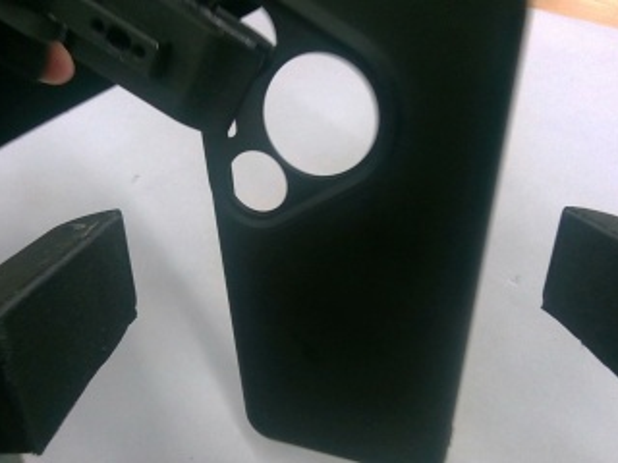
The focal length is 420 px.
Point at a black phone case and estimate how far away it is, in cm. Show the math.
Position in the image: (352, 265)
Edges: (213, 189), (483, 238)
Size in pixels = √((483 - 213)² + (238 - 189)²) = 274 px
Real size ≈ 7.3 cm
Depth = focal length × real size / size in pixels = 420 × 7.3 / 274 = 11.2 cm
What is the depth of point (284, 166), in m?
0.111
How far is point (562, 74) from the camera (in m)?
0.314
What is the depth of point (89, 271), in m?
0.075
